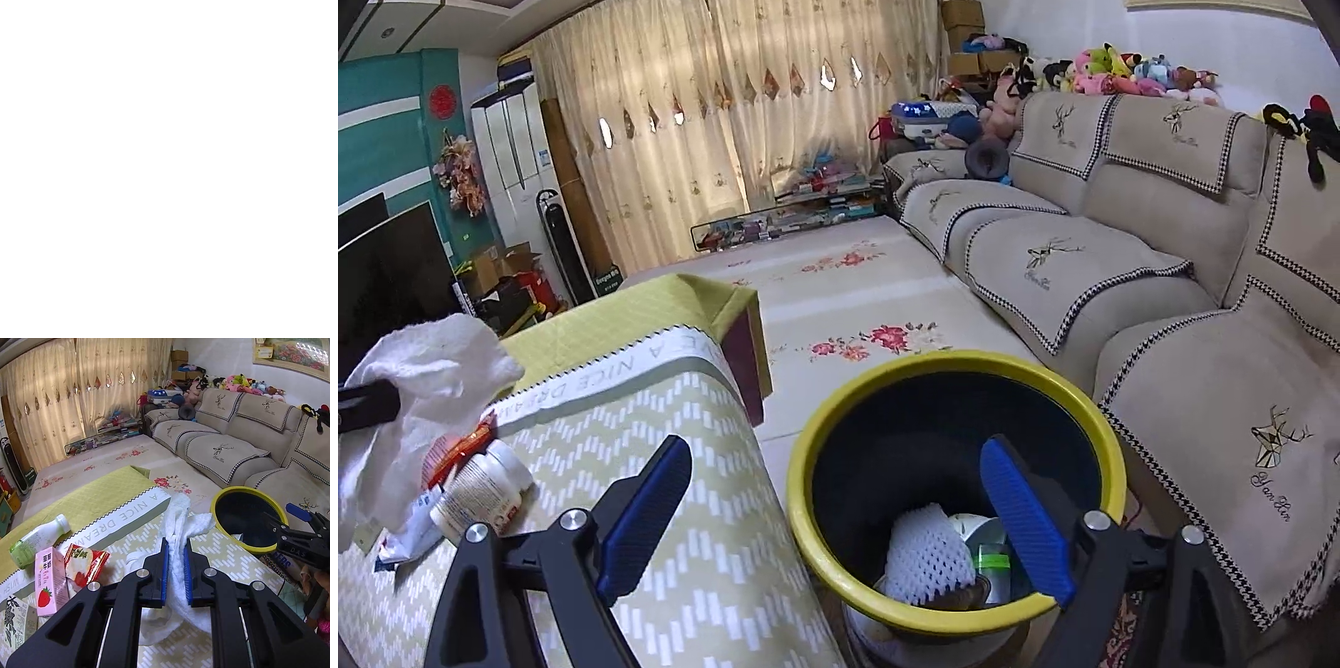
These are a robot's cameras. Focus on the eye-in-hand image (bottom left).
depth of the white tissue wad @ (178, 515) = 13 cm
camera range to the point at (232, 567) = 23 cm
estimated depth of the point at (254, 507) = 46 cm
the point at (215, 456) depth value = 115 cm
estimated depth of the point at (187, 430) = 152 cm
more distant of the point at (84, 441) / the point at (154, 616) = the point at (84, 441)
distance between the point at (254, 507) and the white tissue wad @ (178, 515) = 44 cm
